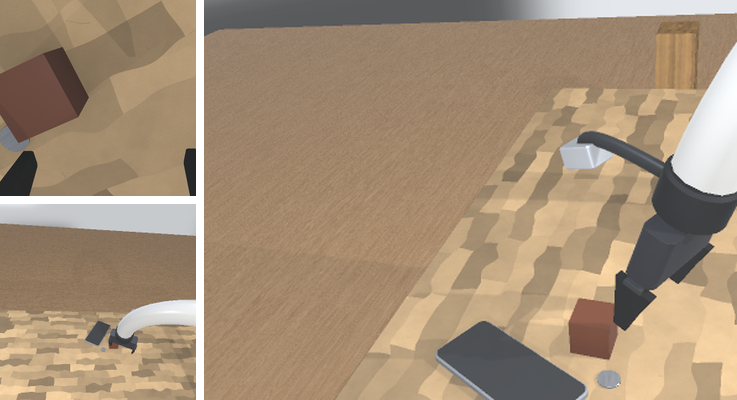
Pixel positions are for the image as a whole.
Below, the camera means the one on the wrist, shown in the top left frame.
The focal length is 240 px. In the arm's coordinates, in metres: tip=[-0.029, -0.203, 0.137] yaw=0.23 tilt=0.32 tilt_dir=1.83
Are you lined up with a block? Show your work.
Block: at (40, 94)
Going straight down, the gripper lands at: (114, 127)
Error right in the picture ~ -0.037 m
Error up in the picture ~ 0.038 m
Picture right, in the arm's axes = (cos(yaw), sin(yaw)) = (cos(0.23), sin(0.23)) = (0.974, 0.228)
Picture up, in the arm's axes = (-sin(yaw), cos(yaw)) = (-0.228, 0.974)
Move = error right * picture right + error up * picture up = -0.037 * (0.974, 0.228) + 0.038 * (-0.228, 0.974) = (-0.045, 0.029) m
Target = tip + move = (-0.029, -0.203) + (-0.045, 0.029) = (-0.074, -0.174) m
Distance to move = sqrt((-0.045)**2 + 0.029**2) = 0.054 m
Lined up (within 0.02 m)? 0.054 >= 0.02, so no
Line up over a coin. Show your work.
Coin: at (11, 140)
Going straight down, the gripper lands at: (114, 127)
Error right in the picture ~ -0.078 m
Error up in the picture ~ -0.009 m
Picture right, in the arm's axes = (cos(yaw), sin(yaw)) = (cos(0.23), sin(0.23)) = (0.974, 0.228)
Picture up, in the arm's axes = (-sin(yaw), cos(yaw)) = (-0.228, 0.974)
Move = error right * picture right + error up * picture up = -0.078 * (0.974, 0.228) + (-0.009) * (-0.228, 0.974) = (-0.074, -0.027) m
Target = tip + move = (-0.029, -0.203) + (-0.074, -0.027) = (-0.103, -0.230) m
Distance to move = sqrt((-0.074)**2 + (-0.027)**2) = 0.079 m
Lined up before moving (within 0.02 m)? 0.079 >= 0.02, so no
